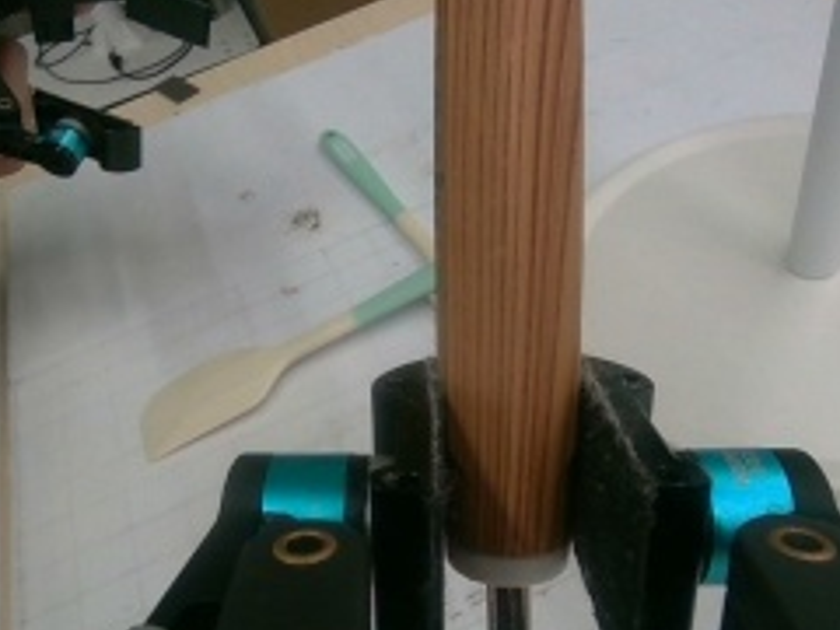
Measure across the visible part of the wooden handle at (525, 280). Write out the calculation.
Actual size ~ 1.6 cm
Endpoints: (442, 280), (579, 280)
Apparent size = 579 - 442 = 137 px
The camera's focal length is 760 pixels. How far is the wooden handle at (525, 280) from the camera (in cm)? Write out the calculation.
Distance from the camera = focal length * actual size / apparent size = 760 * 1.6 / 137 = 8.9 cm
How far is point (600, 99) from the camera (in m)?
0.42
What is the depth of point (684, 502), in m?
0.07
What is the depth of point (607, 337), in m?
0.30
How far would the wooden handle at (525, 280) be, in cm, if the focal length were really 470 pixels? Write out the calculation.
Distance from the camera = focal length * actual size / apparent size = 470 * 1.6 / 137 = 5.5 cm
